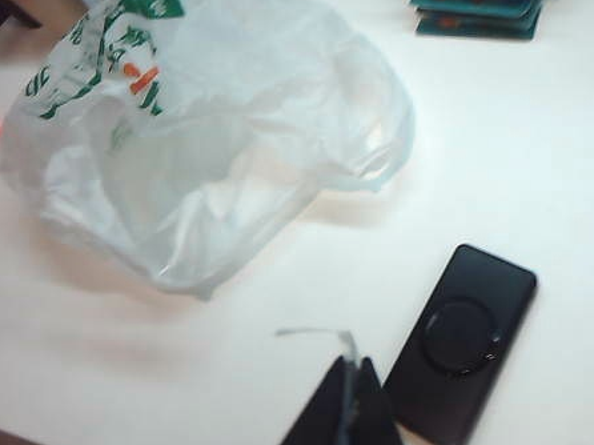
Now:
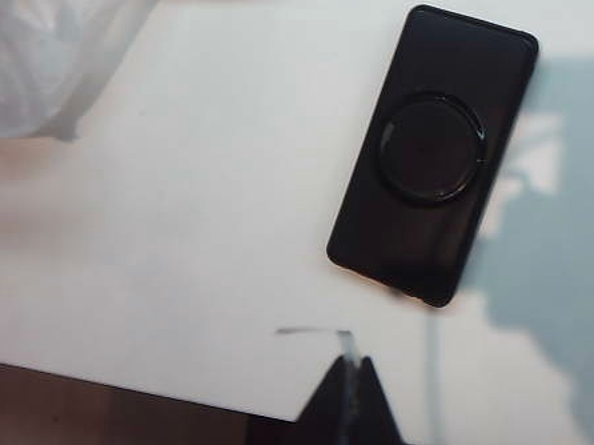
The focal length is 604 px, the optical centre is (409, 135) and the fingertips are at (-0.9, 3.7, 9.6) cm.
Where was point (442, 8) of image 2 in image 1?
[478, 249]
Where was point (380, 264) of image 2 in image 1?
[415, 416]
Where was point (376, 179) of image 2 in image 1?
[420, 350]
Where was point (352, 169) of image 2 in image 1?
[405, 341]
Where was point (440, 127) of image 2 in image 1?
[468, 321]
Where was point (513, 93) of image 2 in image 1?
[518, 307]
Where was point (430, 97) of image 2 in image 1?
[464, 301]
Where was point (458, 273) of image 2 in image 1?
[469, 431]
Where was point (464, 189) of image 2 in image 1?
[477, 367]
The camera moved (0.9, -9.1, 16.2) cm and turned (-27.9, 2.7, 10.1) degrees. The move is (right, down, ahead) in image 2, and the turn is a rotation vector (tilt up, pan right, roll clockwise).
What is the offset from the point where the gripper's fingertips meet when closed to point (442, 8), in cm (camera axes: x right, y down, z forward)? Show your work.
Same point in image 1: (478, 249)
Lens distortion: small
With the camera's turn undone = (478, 249) rotated by (27.9, -2.7, -10.1) degrees = (443, -62)
Disparity in y = -62 - 8 = -70 px
Pixels from centre = -62 - 135 = -197 px
Depth = (focal length × move down - pixels from centre × move ahead) / disparity = (604 × (-9.1) - (-197) × 16.2) / (-70) = (-5496.4 - (-3191.4)) / (-70) = -2305 / (-70) = 32.9 cm
Right of the camera = (x - centre x) × depth / focal length = (442 - 409) × 32.9 / 604 = 1.8 cm
Down from the camera = (y - centre y) × depth / focal length = (8 - 135) × 32.9 / 604 = -6.9 cm
From the fingertips = (right, down, depth) - fingertips = (1.8, -6.9, 32.9) - (-0.9, 3.7, 9.6) = (2.7, -10.6, 23.3) cm
If I closed now, would that point be between the fingertips? no
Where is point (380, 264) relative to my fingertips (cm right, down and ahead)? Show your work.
Same point in image 1: (415, 416)
Lens distortion: small
With the camera's turn undone = (415, 416) rotated by (27.9, -2.7, -10.1) degrees = (407, 103)
Disparity in y = 103 - 264 = -161 px
Pixels from centre = 103 - 135 = -32 px
Depth = (focal length × move down - pixels from centre × move ahead) / disparity = (604 × (-9.1) - (-32) × 16.2) / (-161) = (-5496.4 - (-518.4)) / (-161) = -4978 / (-161) = 30.9 cm
Right of the camera = (x - centre x) × depth / focal length = (380 - 409) × 30.9 / 604 = -1.5 cm
Down from the camera = (y - centre y) × depth / focal length = (264 - 135) × 30.9 / 604 = 6.6 cm
From the fingertips = (right, down, depth) - fingertips = (-1.5, 6.6, 30.9) - (-0.9, 3.7, 9.6) = (-0.6, 2.9, 21.3) cm
If I closed now, would that point be between the fingertips? no
